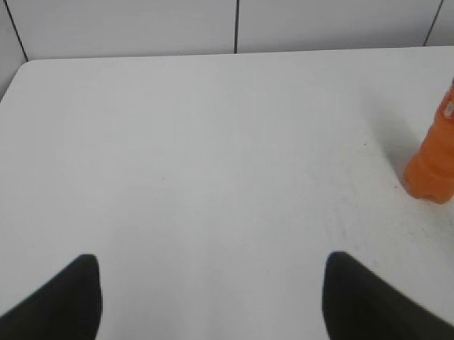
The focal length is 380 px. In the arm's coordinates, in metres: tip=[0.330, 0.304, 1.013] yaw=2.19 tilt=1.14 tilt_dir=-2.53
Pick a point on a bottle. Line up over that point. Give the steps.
Bottle: at (430, 172)
Where the gripper would land: below the picture
Error right in the picture ≈ 0.247 m
Error up in the picture ≈ 0.236 m
Picture right, in the arm's axes = (cos(yaw), sin(yaw)) = (cos(2.19), sin(2.19)) = (-0.580, 0.814)
Picture up, in the arm's axes = (-sin(yaw), cos(yaw)) = (-0.814, -0.580)
Move = error right * picture right + error up * picture up = 0.247 * (-0.580, 0.814) + 0.236 * (-0.814, -0.580) = (-0.335, 0.064) m
Target = tip + move = (0.330, 0.304) + (-0.335, 0.064) = (-0.005, 0.368) m
Distance to move = sqrt((-0.335)^2 + 0.064^2) = 0.341 m
Lined up before moving (within 0.02 m)? 0.341 >= 0.02, so no
